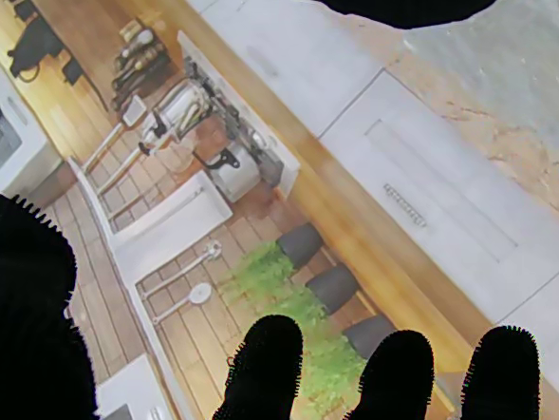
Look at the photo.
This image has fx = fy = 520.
[request] How much distance lies between the spot at (5, 143) and the spot at (339, 315), point to point (centimeters)?
[reply] 73.6 centimetres
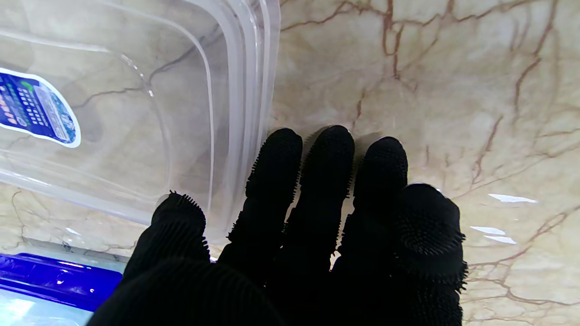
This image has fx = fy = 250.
[request] How much distance lies between the spot at (174, 141) and the spot at (289, 94), point to point (centimeters)?
[reply] 6.4 centimetres
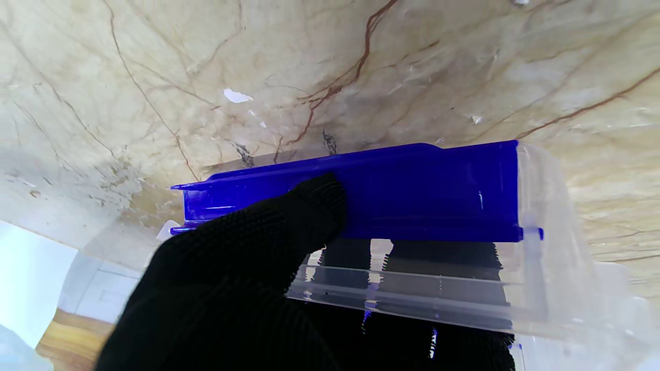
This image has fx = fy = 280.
[request] How much distance lies between the spot at (555, 113) and the spot at (442, 116), point to point (centimeters)?
[reply] 3.5 centimetres
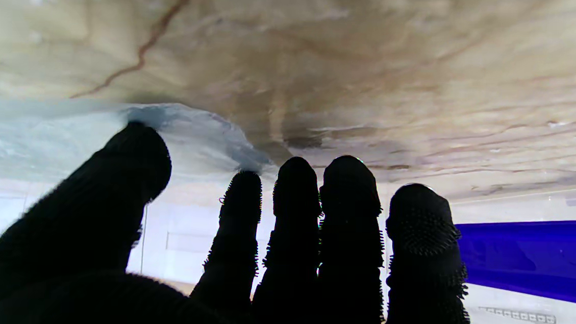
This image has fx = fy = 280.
[request] How much distance lies between the spot at (565, 158) and the spot at (565, 317), point to point (centimeters)?
[reply] 28.6 centimetres
